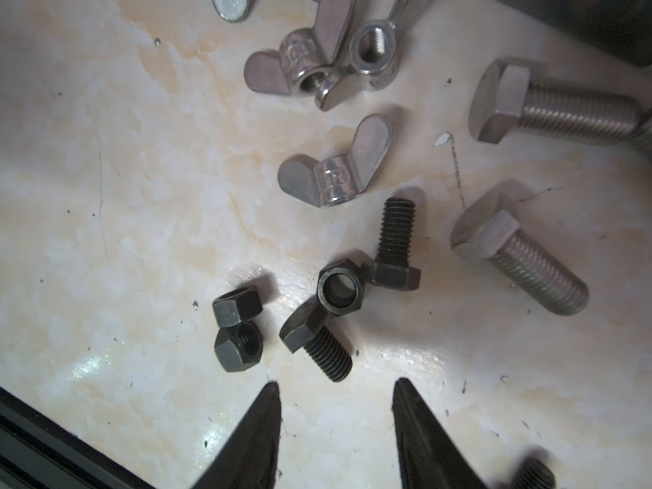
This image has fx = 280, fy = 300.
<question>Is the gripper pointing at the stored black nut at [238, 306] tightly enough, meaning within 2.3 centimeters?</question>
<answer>no</answer>
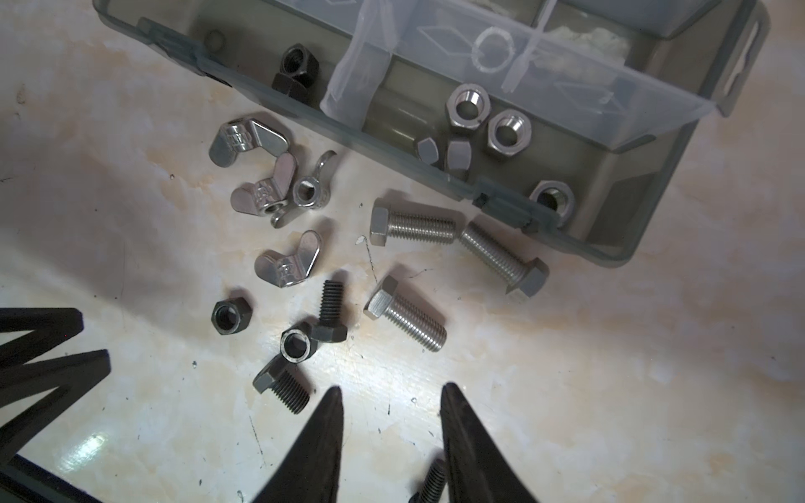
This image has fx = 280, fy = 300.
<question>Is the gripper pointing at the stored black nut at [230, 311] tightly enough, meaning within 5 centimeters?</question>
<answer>no</answer>
